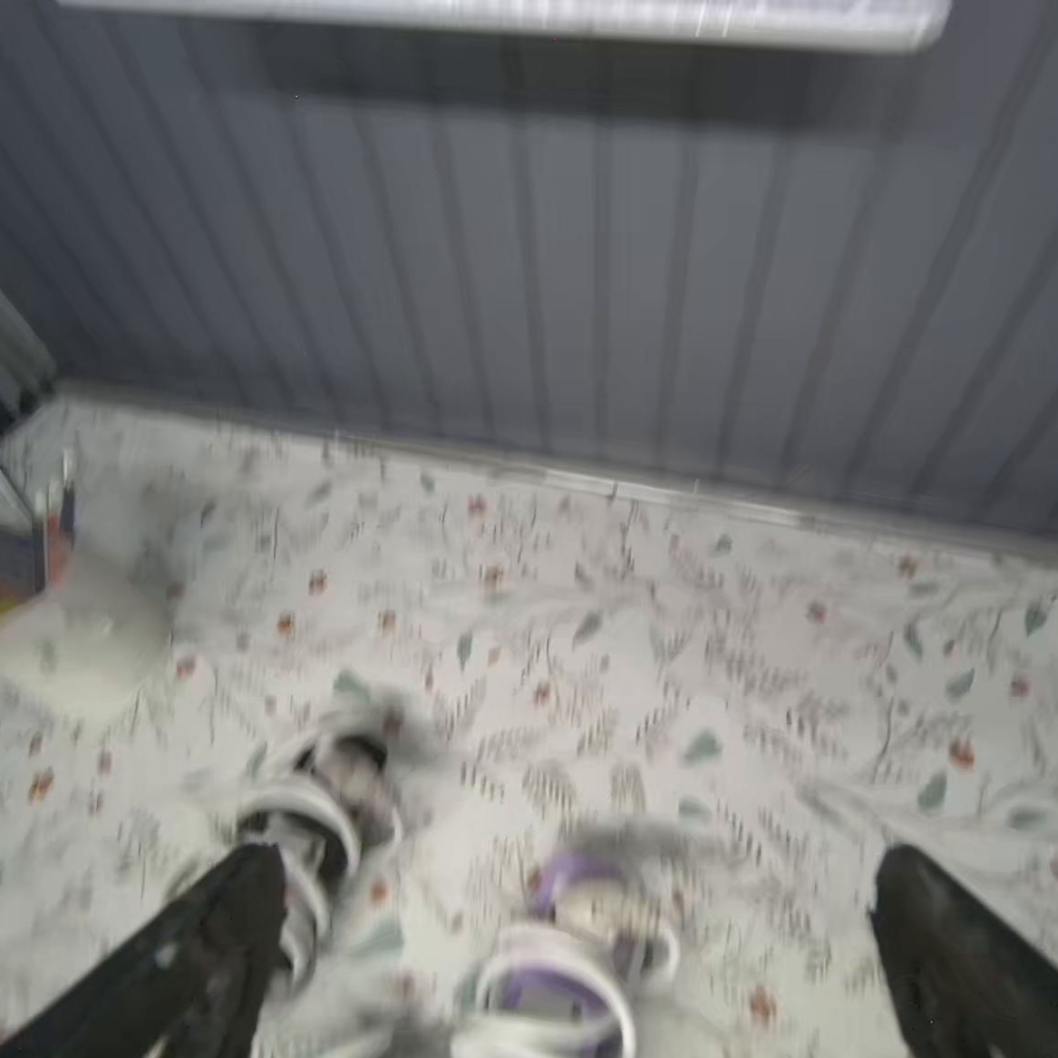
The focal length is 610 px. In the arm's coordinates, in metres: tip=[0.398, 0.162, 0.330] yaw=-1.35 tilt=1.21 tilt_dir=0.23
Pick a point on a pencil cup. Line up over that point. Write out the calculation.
Pencil cup: pixel (77, 644)
Spot straight below the gripper: (597, 1050)
Error right in the image ≈ -0.332 m
Error up in the image ≈ 0.184 m
Image right, in the arm's axes = (cos(yaw), sin(yaw)) = (cos(-1.35), sin(-1.35)) = (0.219, -0.976)
Image up, in the arm's axes = (-sin(yaw), cos(yaw)) = (0.976, 0.219)
Move = error right × image right + error up × image up = -0.332 × (0.219, -0.976) + 0.184 × (0.976, 0.219) = (0.107, 0.364) m
Target = tip + move = (0.398, 0.162) + (0.107, 0.364) = (0.505, 0.526) m
Length of the move = √(0.107² + 0.364²) = 0.379 m
Lined up before the move (within 0.02 m)? 0.379 ≥ 0.02, so no
